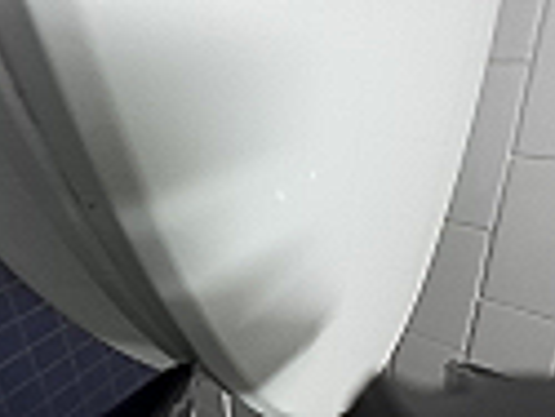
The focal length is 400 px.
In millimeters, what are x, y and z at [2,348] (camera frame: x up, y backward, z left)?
(-190, -504, 373)

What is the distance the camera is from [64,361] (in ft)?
1.928

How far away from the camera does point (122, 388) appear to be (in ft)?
2.282

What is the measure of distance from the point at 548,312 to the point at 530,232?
86 millimetres

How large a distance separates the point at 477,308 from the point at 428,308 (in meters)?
0.052

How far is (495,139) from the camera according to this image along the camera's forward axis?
391 mm

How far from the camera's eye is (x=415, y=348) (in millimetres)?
511

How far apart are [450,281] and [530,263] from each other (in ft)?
0.260

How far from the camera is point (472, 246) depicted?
0.433m

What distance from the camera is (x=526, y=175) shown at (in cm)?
38.7

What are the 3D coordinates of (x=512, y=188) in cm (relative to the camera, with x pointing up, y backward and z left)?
(1.9, -39.6, -22.1)

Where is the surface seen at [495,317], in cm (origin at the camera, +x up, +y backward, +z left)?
(-11.7, -44.4, -23.2)

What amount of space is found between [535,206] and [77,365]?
65.3cm

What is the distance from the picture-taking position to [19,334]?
52.2cm

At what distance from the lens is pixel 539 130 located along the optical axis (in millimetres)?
371

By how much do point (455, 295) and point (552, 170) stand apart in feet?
0.534

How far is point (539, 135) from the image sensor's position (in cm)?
37.2
